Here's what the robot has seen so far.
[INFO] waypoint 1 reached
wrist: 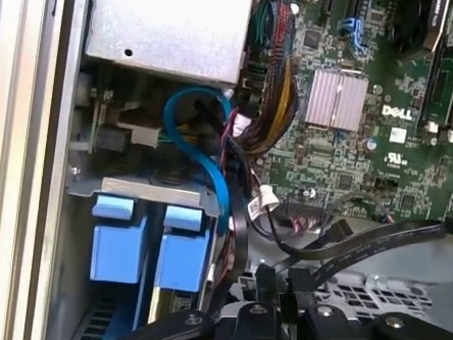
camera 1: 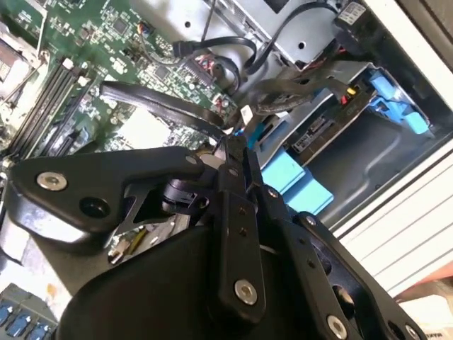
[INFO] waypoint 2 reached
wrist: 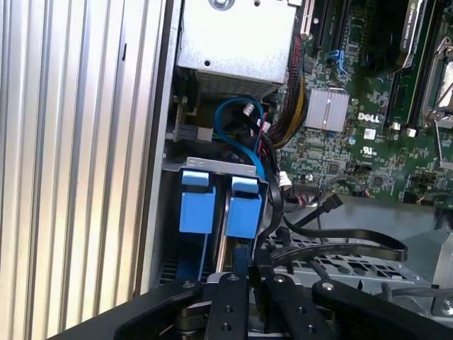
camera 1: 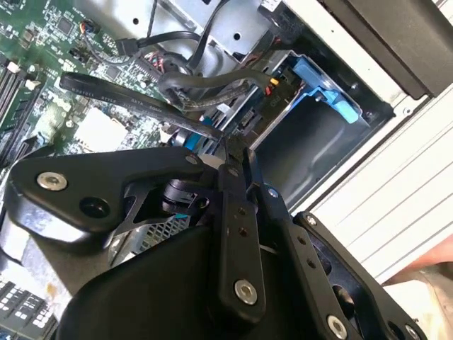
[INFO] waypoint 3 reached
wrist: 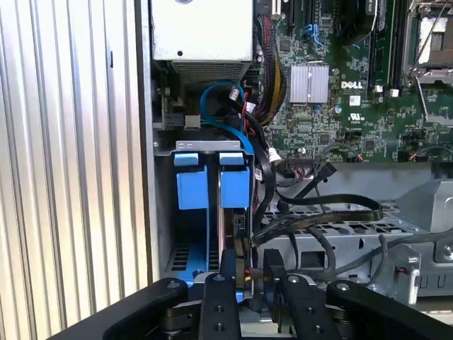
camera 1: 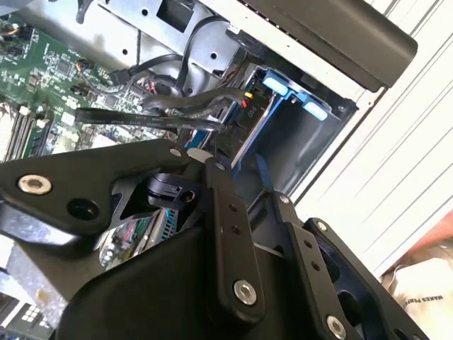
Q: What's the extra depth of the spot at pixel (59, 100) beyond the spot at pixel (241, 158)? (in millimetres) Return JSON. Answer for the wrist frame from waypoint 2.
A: {"value_mm": 72}
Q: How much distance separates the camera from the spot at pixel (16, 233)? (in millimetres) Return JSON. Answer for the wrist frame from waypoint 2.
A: {"value_mm": 319}
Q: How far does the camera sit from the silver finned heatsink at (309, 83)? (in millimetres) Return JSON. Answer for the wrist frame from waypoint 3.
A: {"value_mm": 318}
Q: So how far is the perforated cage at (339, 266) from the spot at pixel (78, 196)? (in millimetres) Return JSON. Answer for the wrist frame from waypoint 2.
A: {"value_mm": 295}
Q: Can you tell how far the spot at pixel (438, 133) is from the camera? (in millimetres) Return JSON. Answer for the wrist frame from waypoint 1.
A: {"value_mm": 308}
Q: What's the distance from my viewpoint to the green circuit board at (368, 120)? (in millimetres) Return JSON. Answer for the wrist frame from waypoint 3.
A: {"value_mm": 336}
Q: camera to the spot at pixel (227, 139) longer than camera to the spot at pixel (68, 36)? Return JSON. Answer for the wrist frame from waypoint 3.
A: {"value": false}
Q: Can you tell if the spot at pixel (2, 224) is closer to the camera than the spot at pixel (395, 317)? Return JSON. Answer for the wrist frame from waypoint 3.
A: {"value": false}
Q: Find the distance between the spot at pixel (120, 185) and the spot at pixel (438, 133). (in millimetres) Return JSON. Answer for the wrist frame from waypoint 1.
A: {"value_mm": 251}
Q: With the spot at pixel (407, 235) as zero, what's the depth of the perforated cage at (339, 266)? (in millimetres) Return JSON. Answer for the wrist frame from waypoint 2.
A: {"value_mm": -82}
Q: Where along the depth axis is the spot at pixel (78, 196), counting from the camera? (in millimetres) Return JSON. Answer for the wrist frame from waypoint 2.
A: {"value_mm": 320}
